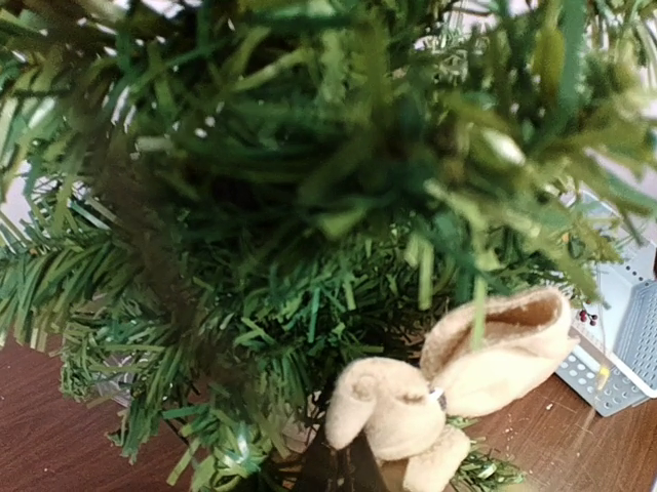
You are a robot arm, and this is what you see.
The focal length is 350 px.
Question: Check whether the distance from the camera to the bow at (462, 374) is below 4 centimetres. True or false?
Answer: False

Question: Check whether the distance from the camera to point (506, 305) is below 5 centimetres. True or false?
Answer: False

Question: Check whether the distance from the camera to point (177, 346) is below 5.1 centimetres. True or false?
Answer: False

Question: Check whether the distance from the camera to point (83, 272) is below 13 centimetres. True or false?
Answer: True

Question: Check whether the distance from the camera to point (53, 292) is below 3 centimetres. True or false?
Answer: False

